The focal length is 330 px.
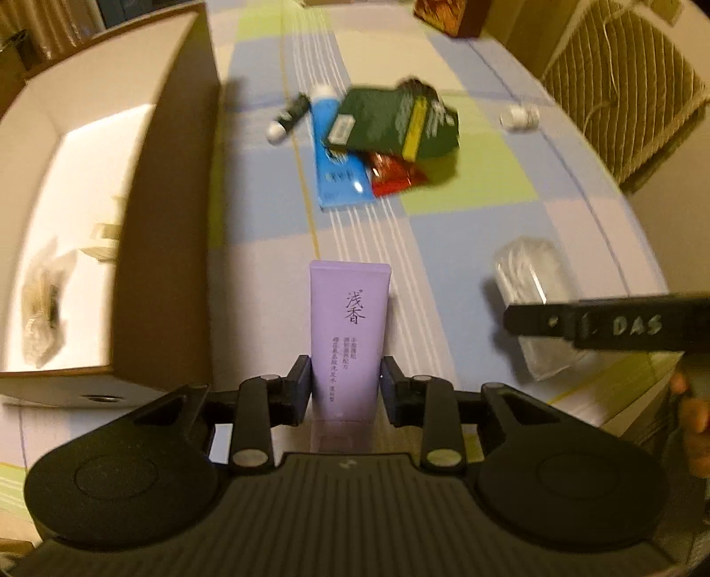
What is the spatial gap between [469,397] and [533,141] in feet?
1.119

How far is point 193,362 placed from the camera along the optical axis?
15.4cm

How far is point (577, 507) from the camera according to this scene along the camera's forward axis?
0.136 ft

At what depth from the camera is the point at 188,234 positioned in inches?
6.76

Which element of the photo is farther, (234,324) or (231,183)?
(231,183)

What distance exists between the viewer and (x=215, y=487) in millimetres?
51

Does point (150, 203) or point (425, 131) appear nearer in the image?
point (150, 203)

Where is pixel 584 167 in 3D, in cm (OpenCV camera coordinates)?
(27.8, -15.6, 31.3)

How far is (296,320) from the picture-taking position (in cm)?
20.2

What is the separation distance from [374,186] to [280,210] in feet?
0.240

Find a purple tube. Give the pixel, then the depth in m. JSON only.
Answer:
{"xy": [348, 329], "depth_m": 0.138}

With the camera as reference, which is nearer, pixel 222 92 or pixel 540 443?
pixel 540 443

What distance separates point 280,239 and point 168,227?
0.089 meters

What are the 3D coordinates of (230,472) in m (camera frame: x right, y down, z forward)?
(-0.026, 0.037, 0.058)

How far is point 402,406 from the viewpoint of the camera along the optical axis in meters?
0.099

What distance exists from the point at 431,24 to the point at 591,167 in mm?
316

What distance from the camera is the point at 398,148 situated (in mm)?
231

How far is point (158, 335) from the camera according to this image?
11.6 centimetres
